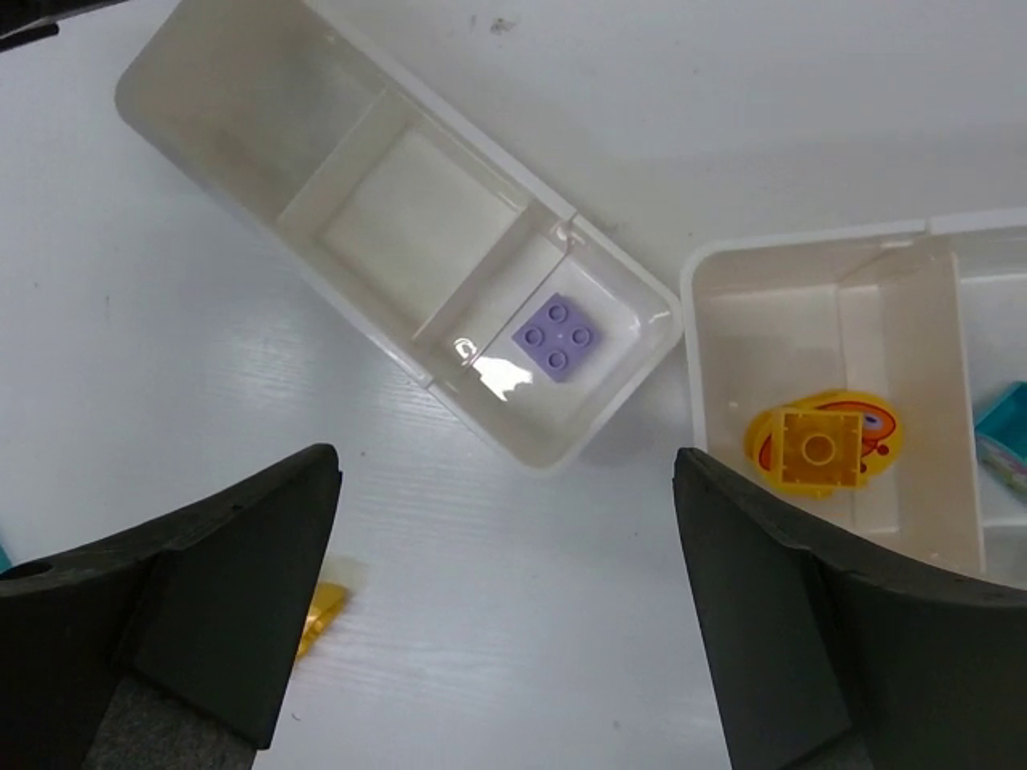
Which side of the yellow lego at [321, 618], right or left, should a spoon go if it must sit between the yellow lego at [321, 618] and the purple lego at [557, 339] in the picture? right
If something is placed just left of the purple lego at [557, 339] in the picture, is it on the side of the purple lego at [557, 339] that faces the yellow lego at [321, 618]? yes
